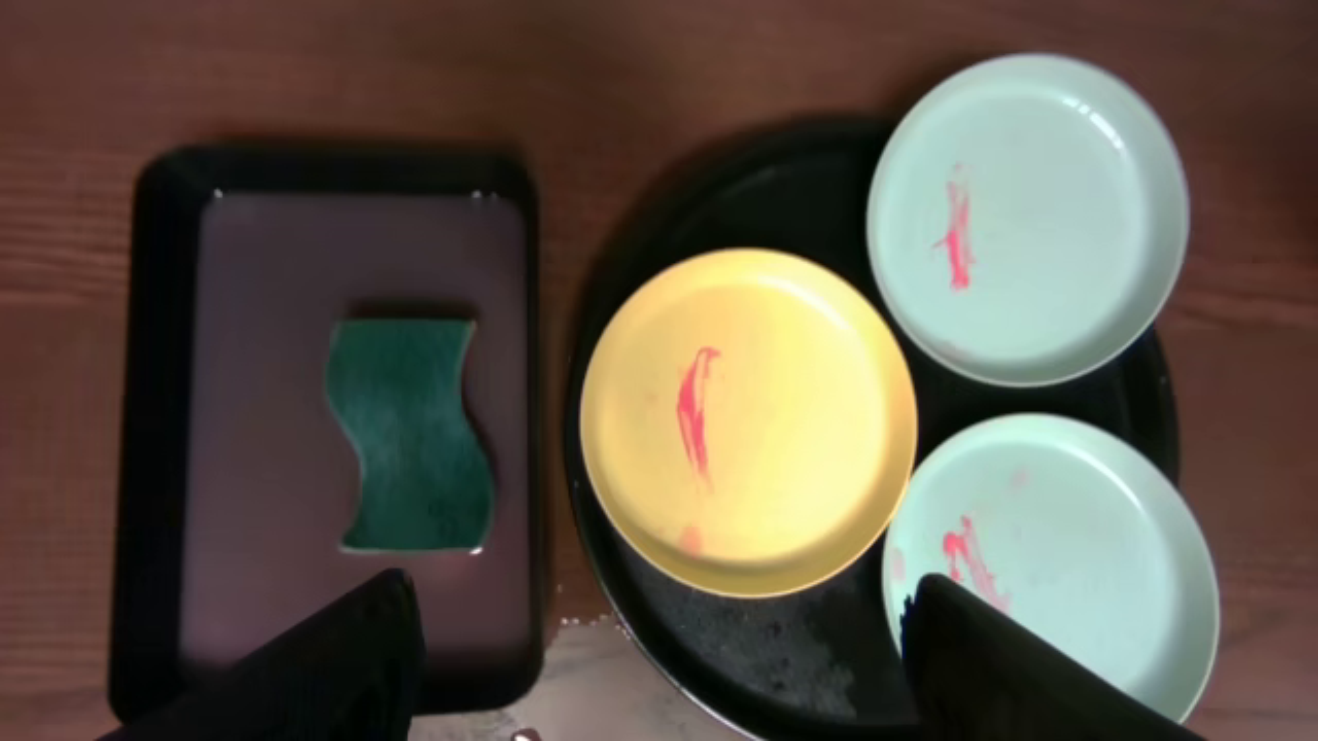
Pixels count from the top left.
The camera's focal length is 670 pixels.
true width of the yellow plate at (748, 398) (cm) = 18.4
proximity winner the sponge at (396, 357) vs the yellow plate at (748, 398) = sponge
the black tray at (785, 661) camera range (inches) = 14.5
